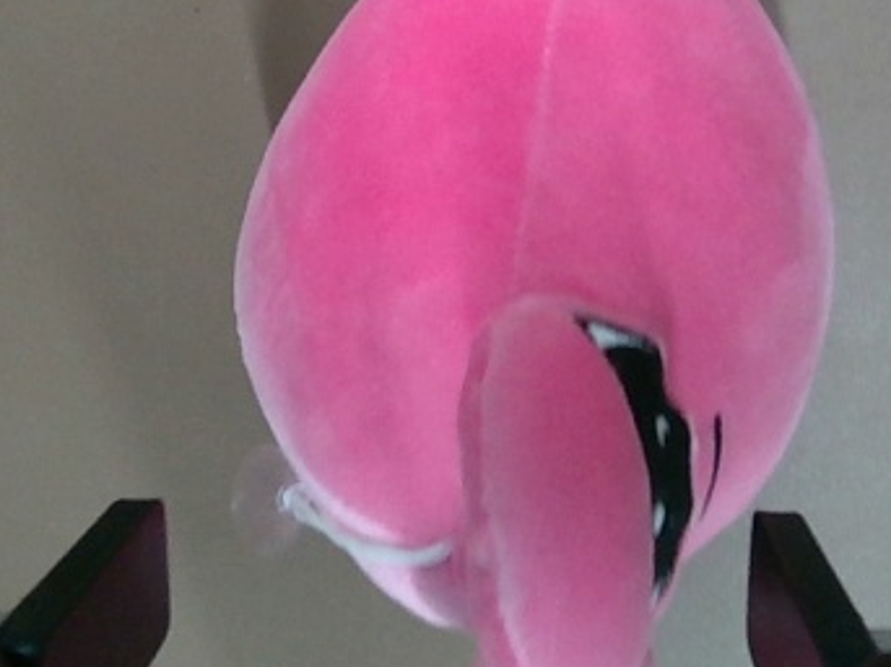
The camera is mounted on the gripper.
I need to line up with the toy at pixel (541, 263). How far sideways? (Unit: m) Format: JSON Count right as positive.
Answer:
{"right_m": 0.014}
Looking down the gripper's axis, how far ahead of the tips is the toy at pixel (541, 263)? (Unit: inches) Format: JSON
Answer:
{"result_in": 0.8}
